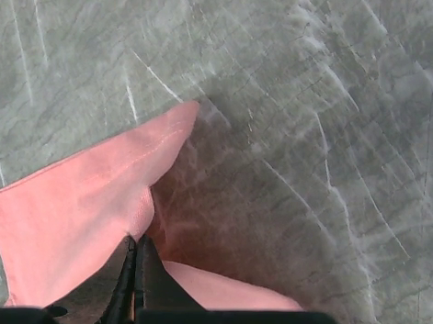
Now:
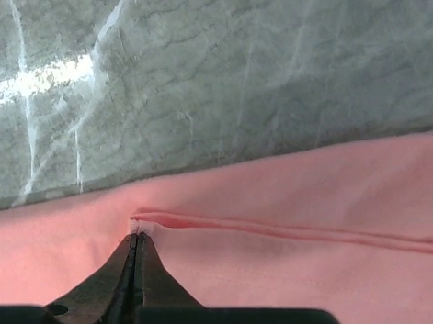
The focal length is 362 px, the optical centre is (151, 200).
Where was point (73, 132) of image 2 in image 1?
out of view
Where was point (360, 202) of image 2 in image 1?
out of view
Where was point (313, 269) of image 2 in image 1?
out of view
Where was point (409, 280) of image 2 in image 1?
out of view
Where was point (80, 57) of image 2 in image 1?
out of view
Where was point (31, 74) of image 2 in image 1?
out of view
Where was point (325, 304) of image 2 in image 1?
out of view
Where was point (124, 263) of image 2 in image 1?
on the gripper
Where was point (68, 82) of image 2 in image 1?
out of view
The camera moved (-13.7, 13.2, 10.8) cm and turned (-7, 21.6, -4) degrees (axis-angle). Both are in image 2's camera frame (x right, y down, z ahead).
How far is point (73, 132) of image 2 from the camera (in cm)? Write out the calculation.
Same point in image 1: out of view, so can't triangulate
Depth by eye ≈ 15.1 cm
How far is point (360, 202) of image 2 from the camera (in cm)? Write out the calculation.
Same point in image 1: out of view, so can't triangulate
Depth by eye ≈ 14.7 cm
